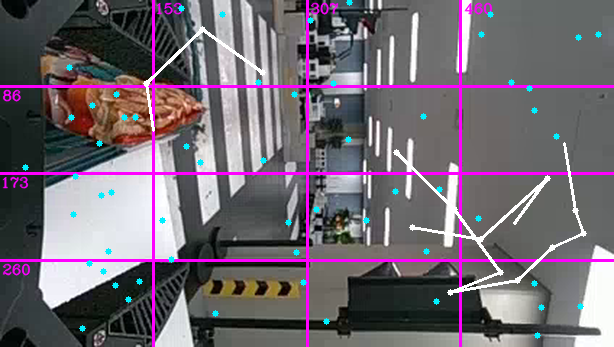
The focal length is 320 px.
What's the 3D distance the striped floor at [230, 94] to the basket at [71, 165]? 3.29 m
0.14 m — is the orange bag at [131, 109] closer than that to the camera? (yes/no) no
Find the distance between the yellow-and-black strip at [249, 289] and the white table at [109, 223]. 2.22 m
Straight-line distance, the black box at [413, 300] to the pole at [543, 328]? 0.63 m
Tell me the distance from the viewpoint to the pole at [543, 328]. 1.57 m
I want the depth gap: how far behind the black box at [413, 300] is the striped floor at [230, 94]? 1.62 m
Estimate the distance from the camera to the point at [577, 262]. 2.07 m
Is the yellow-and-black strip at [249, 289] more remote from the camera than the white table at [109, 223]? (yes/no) yes
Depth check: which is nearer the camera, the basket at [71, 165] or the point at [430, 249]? the basket at [71, 165]
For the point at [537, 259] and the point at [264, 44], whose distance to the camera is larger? the point at [264, 44]
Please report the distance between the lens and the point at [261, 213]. 4.69 m
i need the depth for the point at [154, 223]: 0.61 m
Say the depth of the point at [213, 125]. 2.88 m
